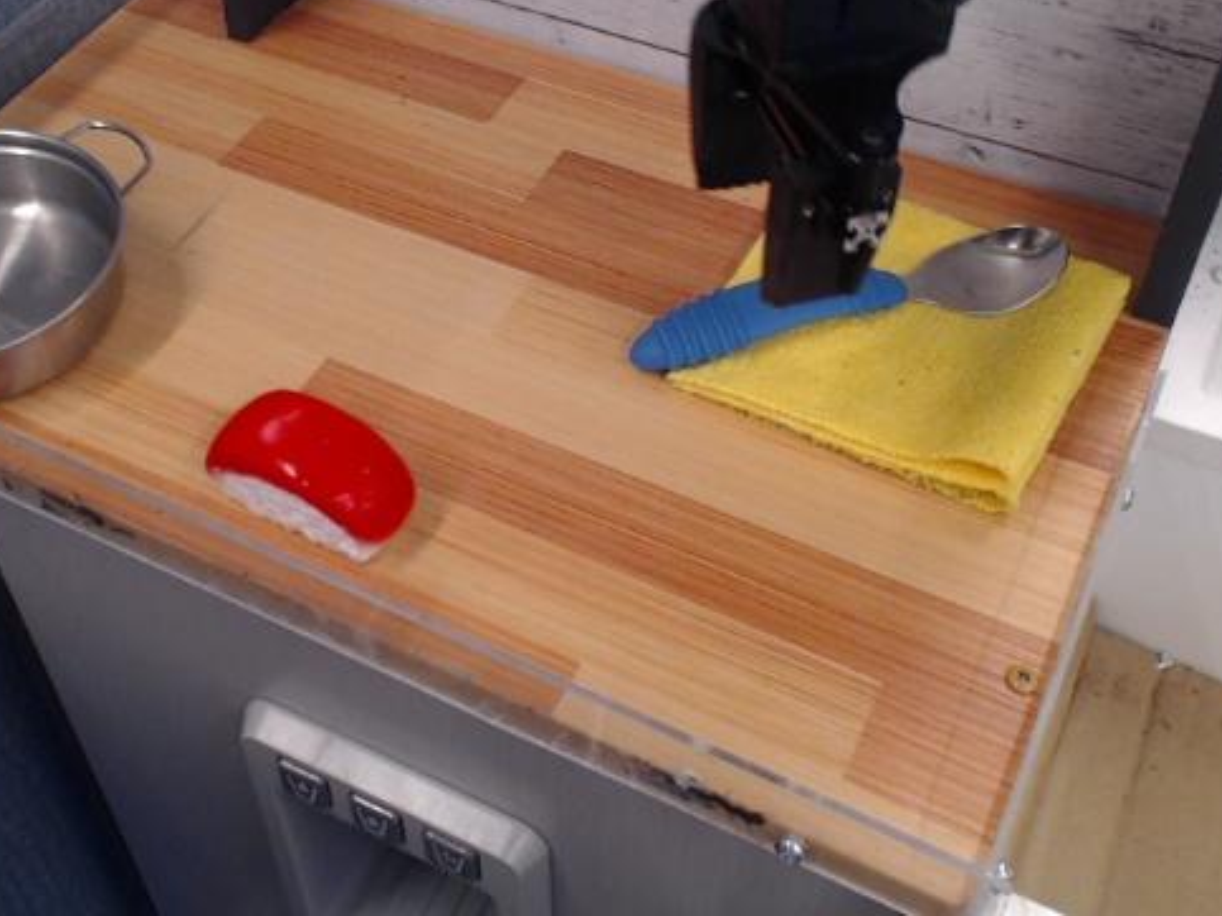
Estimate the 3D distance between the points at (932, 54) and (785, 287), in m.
0.07
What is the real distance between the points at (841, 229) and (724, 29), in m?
0.08
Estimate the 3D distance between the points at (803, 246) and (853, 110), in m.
0.04
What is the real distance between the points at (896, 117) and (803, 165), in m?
0.03
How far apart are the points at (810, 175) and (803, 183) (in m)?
0.003
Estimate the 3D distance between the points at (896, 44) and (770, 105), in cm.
3.9
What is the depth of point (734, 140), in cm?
43.8
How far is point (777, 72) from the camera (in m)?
0.37
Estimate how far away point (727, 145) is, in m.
0.44
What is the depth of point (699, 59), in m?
0.42
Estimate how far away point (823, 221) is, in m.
0.38
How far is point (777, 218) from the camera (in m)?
0.39
